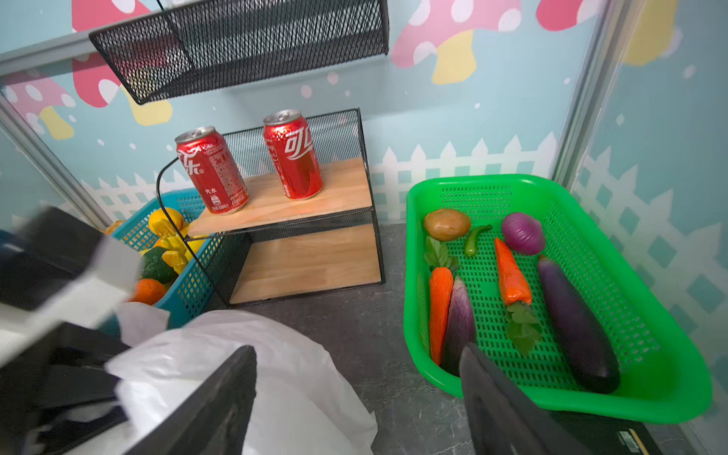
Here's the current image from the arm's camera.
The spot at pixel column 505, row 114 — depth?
The range from the camera to the spot at pixel column 505, row 114 is 469 millimeters.
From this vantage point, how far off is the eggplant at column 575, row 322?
The camera is separated from the eggplant at column 575, row 322 by 313 millimeters.
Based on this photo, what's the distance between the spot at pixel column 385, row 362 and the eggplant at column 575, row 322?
A straight line from the spot at pixel column 385, row 362 to the eggplant at column 575, row 322 would be 244 millimeters long.
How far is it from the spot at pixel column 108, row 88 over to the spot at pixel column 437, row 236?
A straight line from the spot at pixel column 108, row 88 to the spot at pixel column 437, row 236 would be 754 millimeters long.
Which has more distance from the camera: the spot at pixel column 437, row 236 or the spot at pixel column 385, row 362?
When the spot at pixel column 385, row 362 and the spot at pixel column 437, row 236 are compared by camera distance, the farther is the spot at pixel column 437, row 236.
